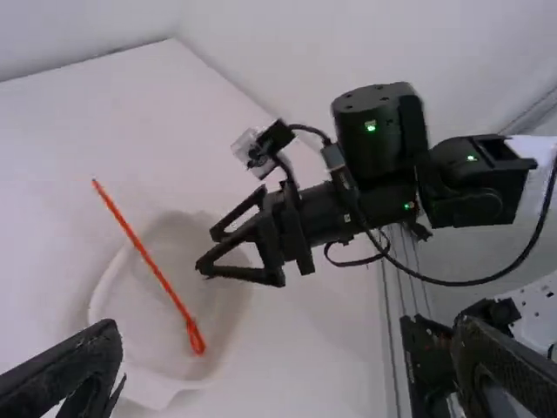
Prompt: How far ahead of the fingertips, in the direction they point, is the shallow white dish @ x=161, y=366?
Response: 156 millimetres.

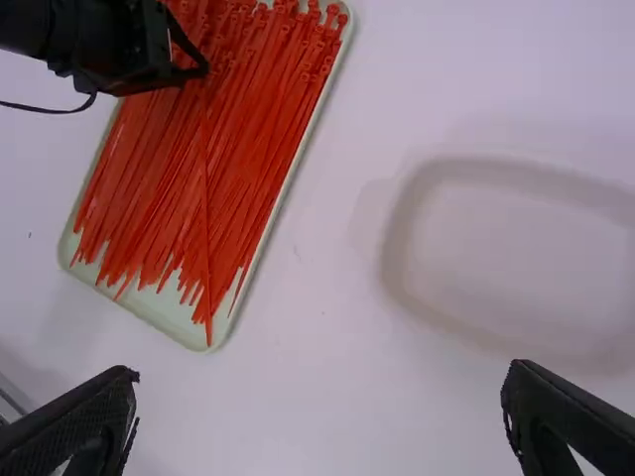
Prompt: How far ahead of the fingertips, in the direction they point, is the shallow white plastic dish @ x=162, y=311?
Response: 263 millimetres.

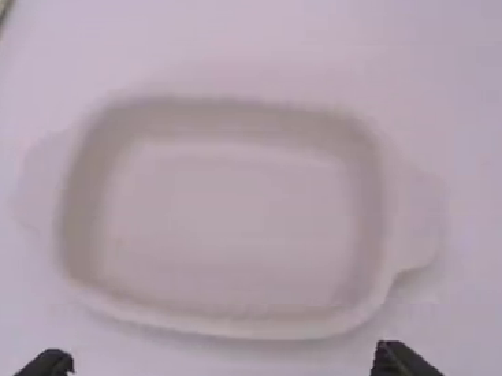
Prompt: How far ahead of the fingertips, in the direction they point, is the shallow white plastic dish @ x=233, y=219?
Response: 220 millimetres.

